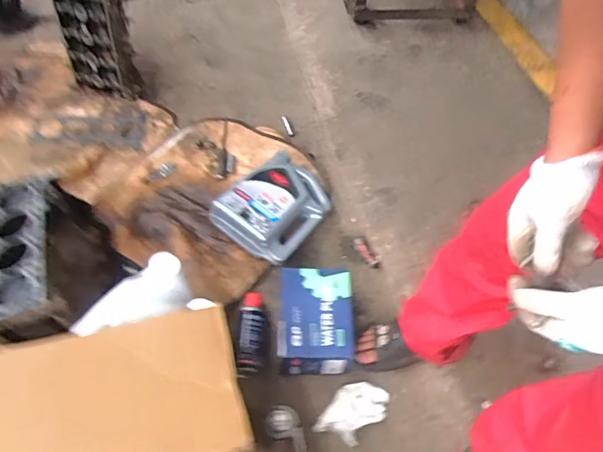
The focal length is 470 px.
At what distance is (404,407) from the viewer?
3.428 feet

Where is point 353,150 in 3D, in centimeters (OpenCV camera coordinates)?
(16.4, -23.5, 144.3)

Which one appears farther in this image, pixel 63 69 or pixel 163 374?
pixel 63 69

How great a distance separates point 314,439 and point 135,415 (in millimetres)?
420

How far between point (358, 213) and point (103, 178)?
28.73 inches

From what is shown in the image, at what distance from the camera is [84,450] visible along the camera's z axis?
0.696 m

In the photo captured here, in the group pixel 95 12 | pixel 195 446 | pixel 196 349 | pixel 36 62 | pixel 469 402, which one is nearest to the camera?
pixel 195 446

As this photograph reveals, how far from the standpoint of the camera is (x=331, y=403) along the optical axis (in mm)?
1030

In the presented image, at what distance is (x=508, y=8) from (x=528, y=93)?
56.2cm

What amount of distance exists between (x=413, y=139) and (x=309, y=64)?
0.490 m

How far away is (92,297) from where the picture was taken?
106.9 centimetres

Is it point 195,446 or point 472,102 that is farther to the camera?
point 472,102

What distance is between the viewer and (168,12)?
183.9cm

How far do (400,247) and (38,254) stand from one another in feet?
2.749

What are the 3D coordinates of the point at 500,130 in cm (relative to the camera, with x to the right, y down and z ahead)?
(65.7, -31.5, 150.1)

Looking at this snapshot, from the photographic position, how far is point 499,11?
6.335 ft

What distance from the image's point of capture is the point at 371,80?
5.313 feet

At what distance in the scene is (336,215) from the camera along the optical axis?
4.343 feet

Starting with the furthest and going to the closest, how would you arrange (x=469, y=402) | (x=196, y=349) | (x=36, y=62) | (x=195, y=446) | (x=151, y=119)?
(x=36, y=62) → (x=151, y=119) → (x=469, y=402) → (x=196, y=349) → (x=195, y=446)

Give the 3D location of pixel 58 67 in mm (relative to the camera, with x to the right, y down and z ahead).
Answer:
(-792, -518, 1547)

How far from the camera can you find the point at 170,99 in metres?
1.572

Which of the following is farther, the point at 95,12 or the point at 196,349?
the point at 95,12

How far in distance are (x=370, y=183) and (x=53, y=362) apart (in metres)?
0.908
